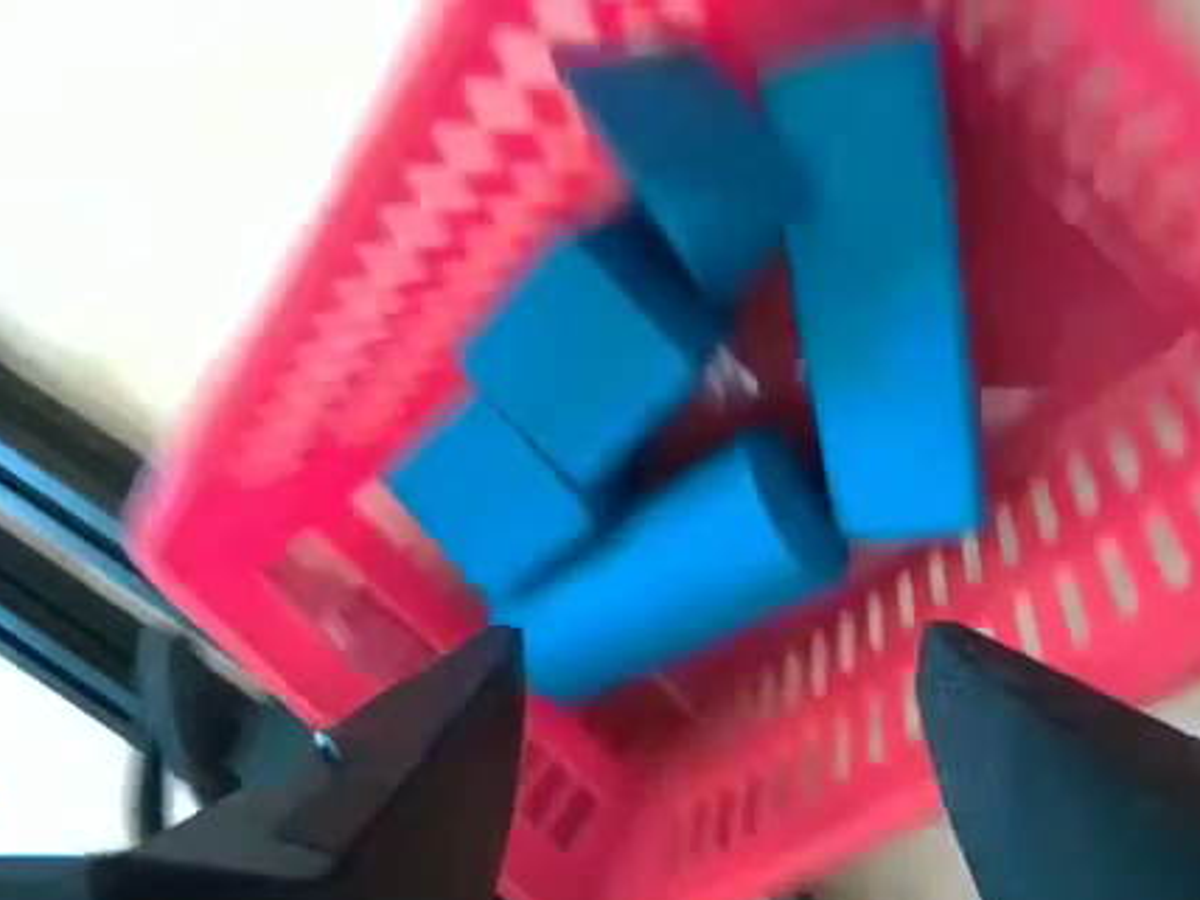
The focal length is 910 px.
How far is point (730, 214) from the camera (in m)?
0.113
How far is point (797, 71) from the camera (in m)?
0.114
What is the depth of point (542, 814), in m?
0.168
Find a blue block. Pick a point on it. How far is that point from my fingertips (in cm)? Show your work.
Where the fingertips would meet: pixel (735, 672), depth ≈ 11.0 cm
Blue block: pixel (721, 550), depth ≈ 14.4 cm
Ahead = object depth − fingertip depth = 14.4 − 11.0 = 3.4 cm
Right of the fingertips ≈ 0.1 cm
Down from the fingertips ≈ -1.3 cm
Distance = √(ahead² + right² + down²) = √(3.4² + 0.1² + (-1.3)²) = 3.6 cm
